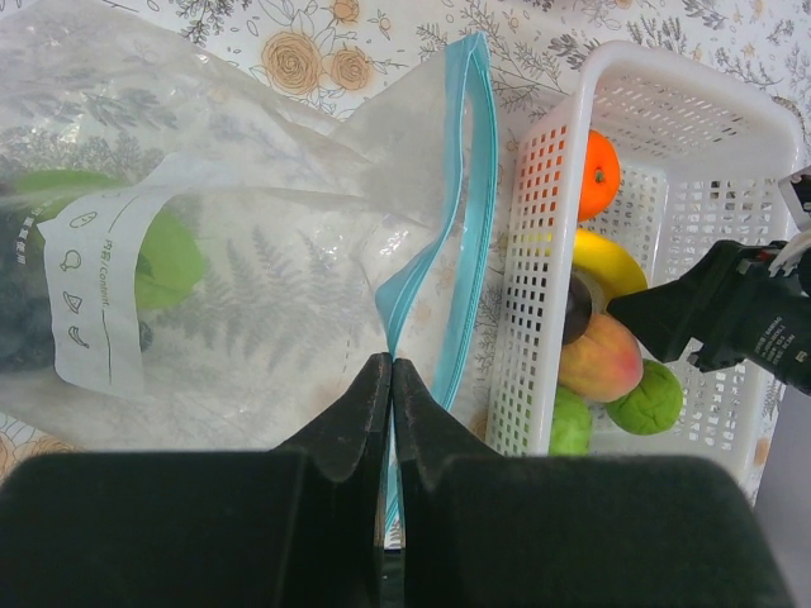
### If a pan meant to centre the round orange near (x=601, y=174) went the right way but far too far, which edge of the view would the round orange near (x=601, y=174) drift toward, left or right?
left

### Which of the image's two halves, right or left, should you print if you want the yellow banana in the print?
right

### Which half of the photo, left or right, would you crop off to get rid of the yellow banana?
right

